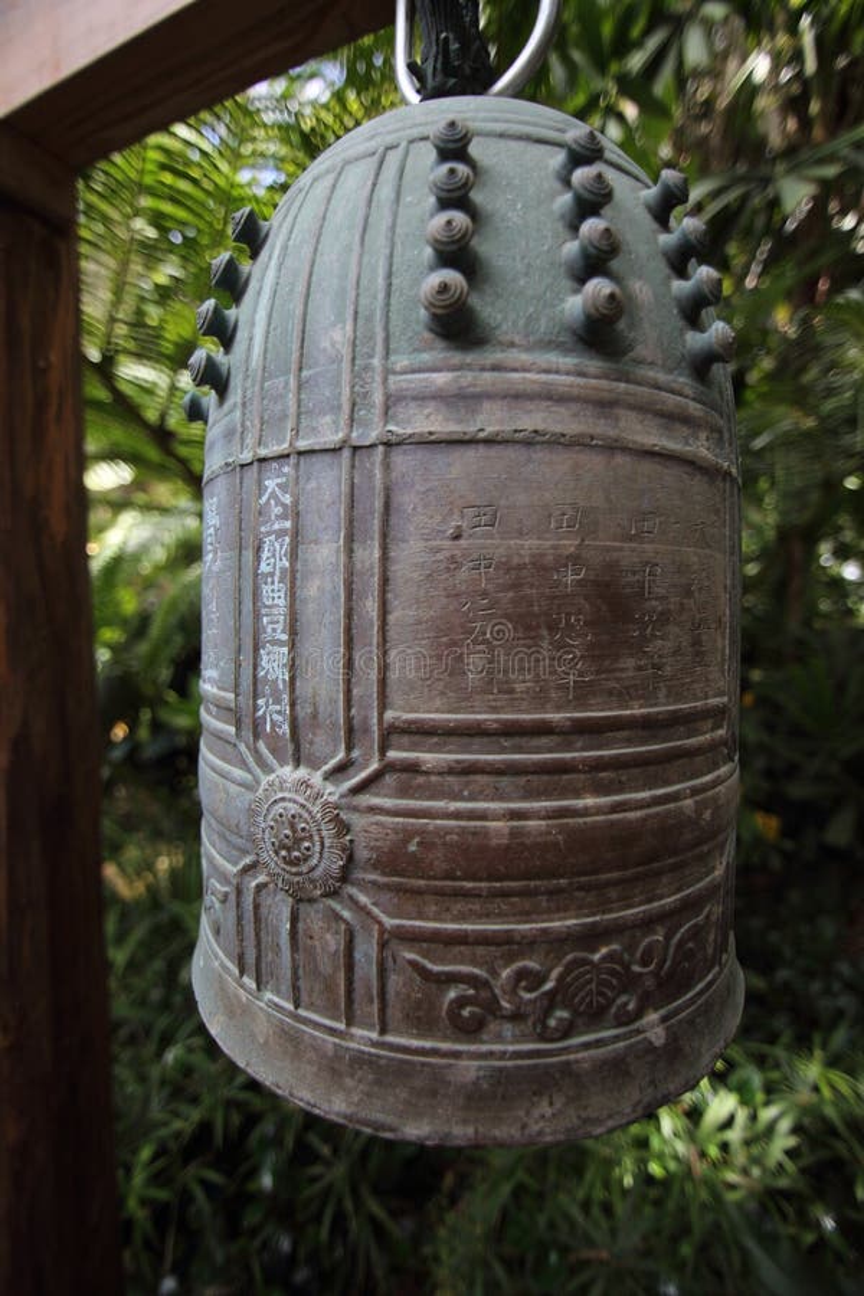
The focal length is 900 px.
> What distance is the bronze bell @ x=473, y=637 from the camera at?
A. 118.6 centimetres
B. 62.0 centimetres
B
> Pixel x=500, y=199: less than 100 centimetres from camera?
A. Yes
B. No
A
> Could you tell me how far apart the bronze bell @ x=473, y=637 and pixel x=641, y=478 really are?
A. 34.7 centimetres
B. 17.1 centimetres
B
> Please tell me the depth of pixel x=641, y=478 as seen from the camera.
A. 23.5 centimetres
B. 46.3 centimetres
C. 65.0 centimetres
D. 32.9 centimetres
C
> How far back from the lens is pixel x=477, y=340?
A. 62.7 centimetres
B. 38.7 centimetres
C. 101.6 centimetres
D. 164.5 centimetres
A
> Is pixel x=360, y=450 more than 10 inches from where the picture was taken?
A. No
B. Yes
B
